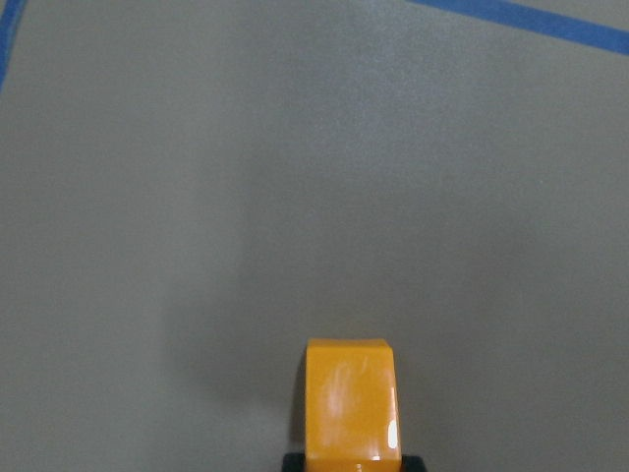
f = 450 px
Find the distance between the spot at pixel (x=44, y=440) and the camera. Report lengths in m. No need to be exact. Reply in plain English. The z-distance from the camera to the spot at pixel (x=44, y=440) is 0.18 m.
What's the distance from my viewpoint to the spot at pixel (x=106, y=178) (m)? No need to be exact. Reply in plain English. The distance between the lens and the spot at pixel (x=106, y=178) is 0.19 m.
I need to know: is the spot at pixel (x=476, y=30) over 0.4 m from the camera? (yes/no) no
